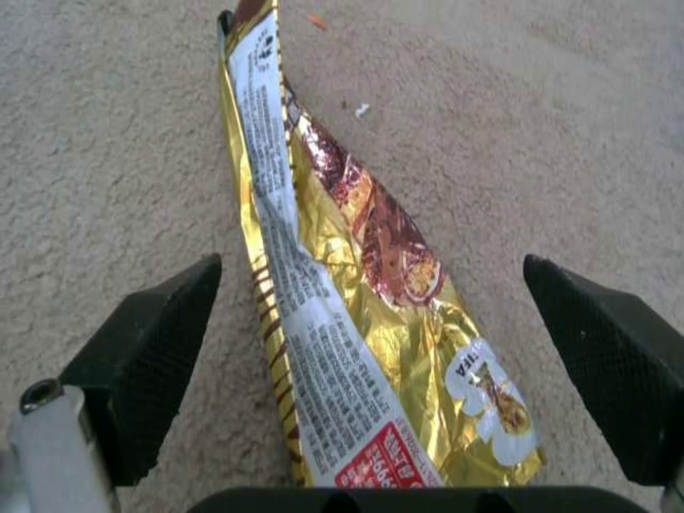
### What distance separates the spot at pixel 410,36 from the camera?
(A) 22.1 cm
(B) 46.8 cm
(A) 22.1 cm

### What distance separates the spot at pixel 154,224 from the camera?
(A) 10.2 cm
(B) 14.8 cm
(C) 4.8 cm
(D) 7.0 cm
(B) 14.8 cm

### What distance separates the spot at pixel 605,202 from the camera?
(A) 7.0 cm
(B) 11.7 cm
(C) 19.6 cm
(C) 19.6 cm

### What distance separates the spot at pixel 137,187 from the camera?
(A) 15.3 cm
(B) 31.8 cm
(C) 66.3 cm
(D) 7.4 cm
(A) 15.3 cm

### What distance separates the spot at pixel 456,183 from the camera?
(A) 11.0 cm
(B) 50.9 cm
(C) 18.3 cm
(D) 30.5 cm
(C) 18.3 cm

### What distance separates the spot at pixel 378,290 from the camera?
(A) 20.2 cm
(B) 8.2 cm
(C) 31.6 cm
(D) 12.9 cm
(D) 12.9 cm

